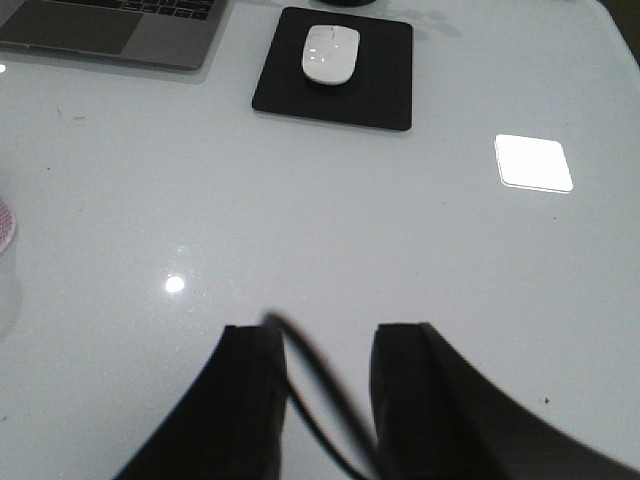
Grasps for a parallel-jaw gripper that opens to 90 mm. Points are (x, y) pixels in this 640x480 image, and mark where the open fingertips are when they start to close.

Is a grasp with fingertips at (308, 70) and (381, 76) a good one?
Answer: No

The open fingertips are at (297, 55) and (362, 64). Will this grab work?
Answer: Yes

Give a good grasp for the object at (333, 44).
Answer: [[294, 57], [364, 67]]

